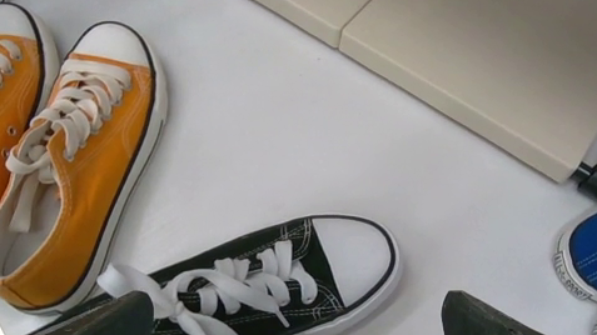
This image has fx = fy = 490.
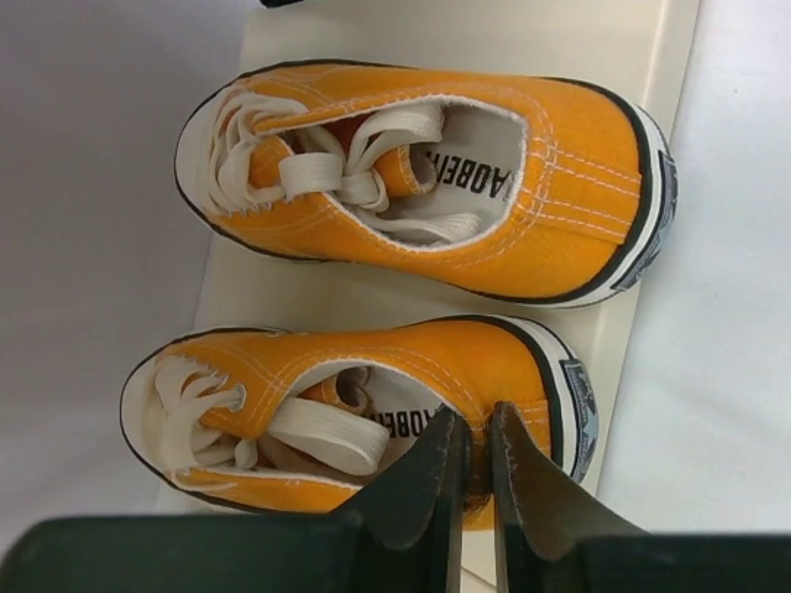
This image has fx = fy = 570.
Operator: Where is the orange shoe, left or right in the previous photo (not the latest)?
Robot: left
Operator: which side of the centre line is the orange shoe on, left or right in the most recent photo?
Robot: right
